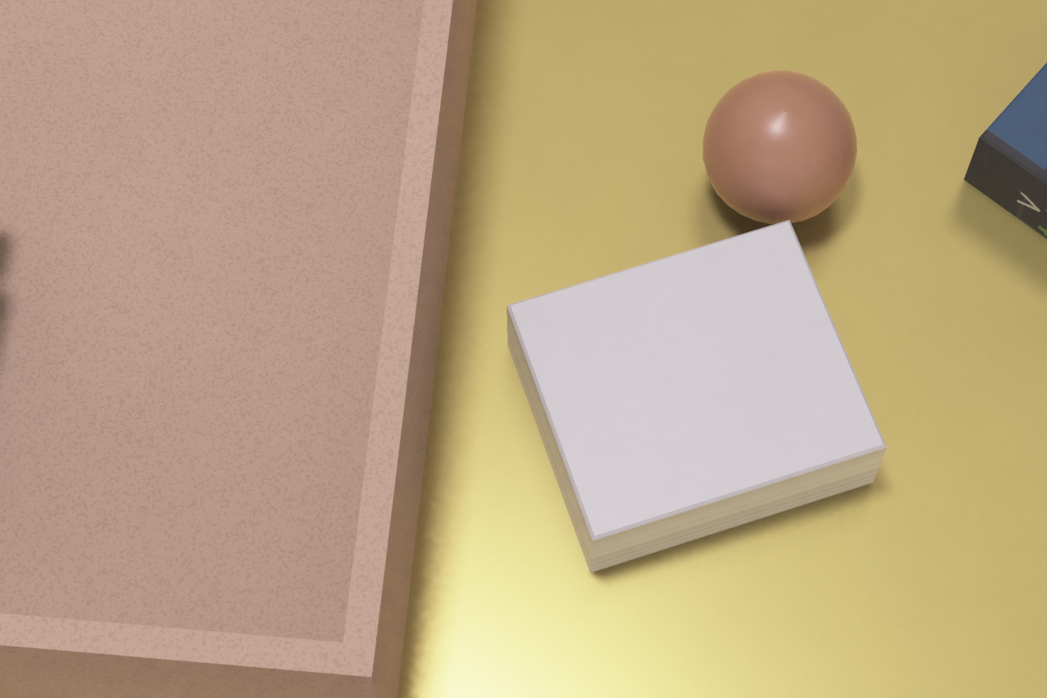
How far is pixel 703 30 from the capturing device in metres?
0.671

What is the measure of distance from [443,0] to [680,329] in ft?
0.350

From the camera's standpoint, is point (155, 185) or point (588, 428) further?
point (155, 185)

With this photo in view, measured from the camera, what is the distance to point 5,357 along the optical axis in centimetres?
62.5

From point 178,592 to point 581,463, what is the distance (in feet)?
0.369

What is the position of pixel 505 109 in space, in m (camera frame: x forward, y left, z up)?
(0.660, 0.005, 0.070)

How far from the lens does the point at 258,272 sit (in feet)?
2.086

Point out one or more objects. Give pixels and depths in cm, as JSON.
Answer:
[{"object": "box", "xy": [693, 395], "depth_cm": 59.3}]

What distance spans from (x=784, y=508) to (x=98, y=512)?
18.4 centimetres

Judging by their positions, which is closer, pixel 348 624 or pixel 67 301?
pixel 348 624

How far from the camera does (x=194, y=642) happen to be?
0.517m

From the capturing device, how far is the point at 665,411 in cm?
59.1

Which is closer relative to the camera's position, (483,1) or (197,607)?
(197,607)

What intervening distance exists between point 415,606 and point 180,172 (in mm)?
146

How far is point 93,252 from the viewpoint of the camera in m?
0.638

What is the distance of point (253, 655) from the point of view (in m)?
0.516

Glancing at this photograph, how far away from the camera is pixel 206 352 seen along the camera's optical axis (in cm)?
62.6

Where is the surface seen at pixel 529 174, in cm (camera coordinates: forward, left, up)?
(65.1, -0.2, 5.0)
